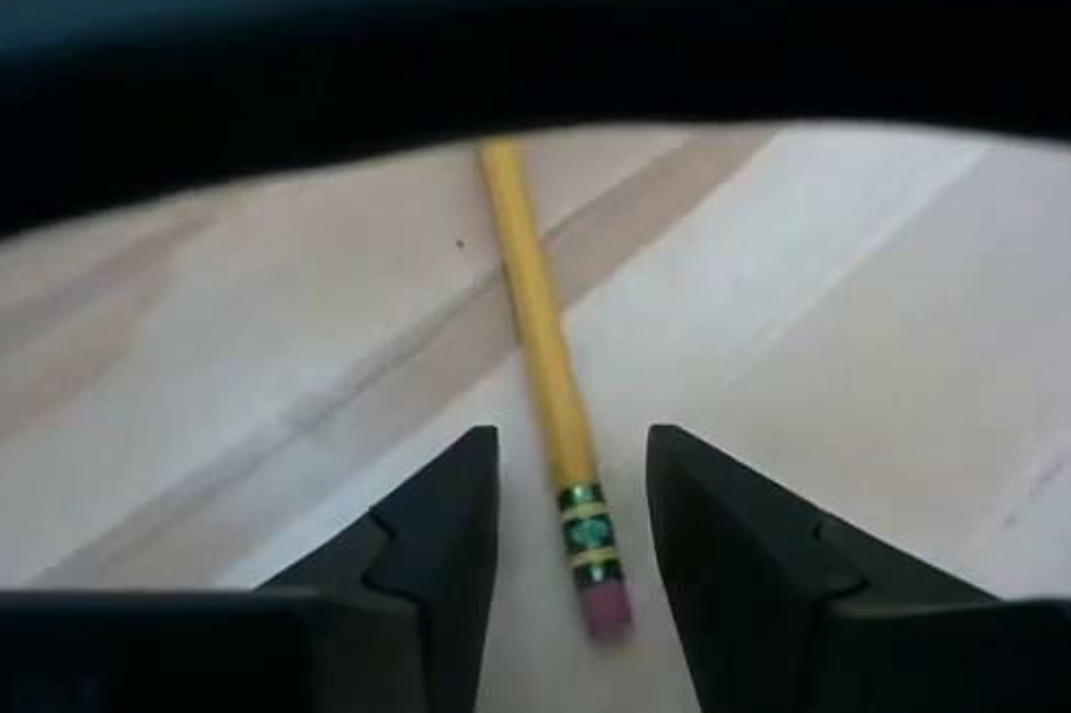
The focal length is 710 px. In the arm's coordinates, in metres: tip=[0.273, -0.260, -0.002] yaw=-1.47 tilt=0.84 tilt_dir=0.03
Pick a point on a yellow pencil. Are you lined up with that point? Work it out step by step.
Yellow pencil: pixel (587, 530)
Spot straight below the gripper: (575, 469)
Offset right in the image ≈ 0.001 m
Offset up in the image ≈ -0.010 m
Image right, in the arm's axes = (cos(yaw), sin(yaw)) = (cos(-1.47), sin(-1.47)) = (0.101, -0.995)
Image up, in the arm's axes = (-sin(yaw), cos(yaw)) = (0.995, 0.101)
Move = offset right · image right + offset up · image up = 0.001 · (0.101, -0.995) + (-0.010) · (0.995, 0.101) = (-0.010, -0.002) m
New position = tip + move = (0.273, -0.260) + (-0.010, -0.002) = (0.263, -0.262) m
Distance to move = √((-0.010)² + (-0.002)²) = 0.010 m
Lined up (within 0.02 m)? 0.010 < 0.02, so yes
